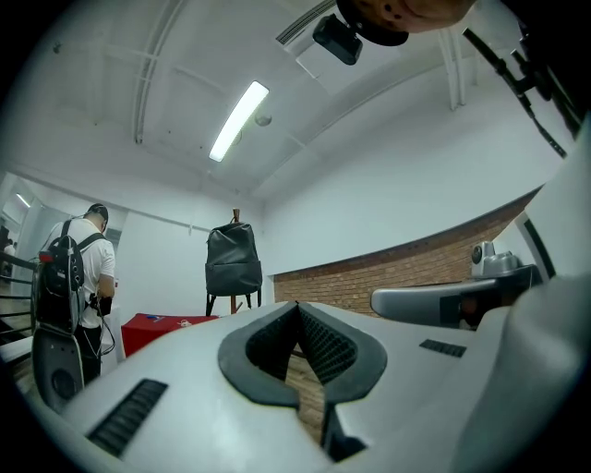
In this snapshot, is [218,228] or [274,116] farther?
[274,116]

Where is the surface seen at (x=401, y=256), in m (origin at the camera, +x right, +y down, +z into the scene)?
(1.233, 0.239, 1.377)

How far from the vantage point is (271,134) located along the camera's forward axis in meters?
1.81

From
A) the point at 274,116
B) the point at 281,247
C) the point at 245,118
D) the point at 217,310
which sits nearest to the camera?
the point at 245,118

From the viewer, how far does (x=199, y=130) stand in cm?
162.3

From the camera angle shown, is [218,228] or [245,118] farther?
[245,118]

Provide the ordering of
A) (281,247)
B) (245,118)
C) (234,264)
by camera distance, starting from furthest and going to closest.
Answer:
(281,247) → (245,118) → (234,264)

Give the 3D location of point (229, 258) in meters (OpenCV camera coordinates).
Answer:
(-0.360, 0.124, 0.726)

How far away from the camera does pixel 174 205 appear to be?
185.5cm

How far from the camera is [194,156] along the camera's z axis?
206.3 centimetres

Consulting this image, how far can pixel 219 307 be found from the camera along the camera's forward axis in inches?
77.21

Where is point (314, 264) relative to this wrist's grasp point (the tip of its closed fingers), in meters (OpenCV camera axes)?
(0.286, 0.376, 1.920)

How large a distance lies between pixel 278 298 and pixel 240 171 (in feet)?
8.49

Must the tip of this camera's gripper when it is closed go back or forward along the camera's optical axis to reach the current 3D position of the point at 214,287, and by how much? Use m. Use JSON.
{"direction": "forward", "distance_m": 0.540}

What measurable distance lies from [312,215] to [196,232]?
195.5cm

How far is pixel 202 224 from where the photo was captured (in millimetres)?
2145

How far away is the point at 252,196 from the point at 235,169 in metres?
0.77

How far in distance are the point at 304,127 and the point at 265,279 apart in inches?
107.70

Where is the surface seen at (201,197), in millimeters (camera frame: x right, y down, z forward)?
(-1693, -705, 2229)

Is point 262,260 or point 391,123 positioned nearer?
point 391,123

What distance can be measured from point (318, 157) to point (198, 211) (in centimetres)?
223.0

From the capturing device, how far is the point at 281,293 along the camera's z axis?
2540mm

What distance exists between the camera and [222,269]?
68.3 centimetres

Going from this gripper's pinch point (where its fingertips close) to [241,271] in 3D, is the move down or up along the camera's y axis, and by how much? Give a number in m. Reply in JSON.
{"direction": "down", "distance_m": 0.133}

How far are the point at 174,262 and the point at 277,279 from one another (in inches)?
71.95

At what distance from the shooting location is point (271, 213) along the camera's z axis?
3053 millimetres

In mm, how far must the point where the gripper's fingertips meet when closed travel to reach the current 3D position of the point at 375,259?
1779
